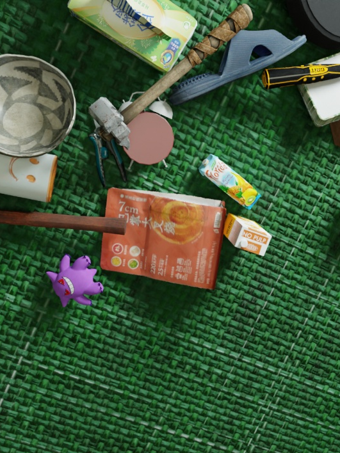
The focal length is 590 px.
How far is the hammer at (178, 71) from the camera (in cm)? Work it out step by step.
Opposite edges: (126, 122), (250, 9)
Real span parallel to the image plane ~ 27.5 cm
Apparent span = sqrt((250 - 126)**2 + (122 - 9)**2) = 168 px
Depth = focal length * real span / apparent span = 590 * 27.5 / 168 = 96.6 cm
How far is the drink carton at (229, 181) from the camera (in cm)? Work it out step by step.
Opposite edges: (202, 160), (255, 202)
Real span parallel to the image plane ~ 12.8 cm
Apparent span = sqrt((255 - 202)**2 + (202 - 160)**2) = 68 px
Depth = focal length * real span / apparent span = 590 * 12.8 / 68 = 111.1 cm
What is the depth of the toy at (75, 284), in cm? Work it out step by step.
Opposite edges: (63, 256), (90, 305)
Real span parallel to the image plane ~ 10.3 cm
Apparent span = sqrt((90 - 63)**2 + (305 - 256)**2) = 56 px
Depth = focal length * real span / apparent span = 590 * 10.3 / 56 = 108.5 cm
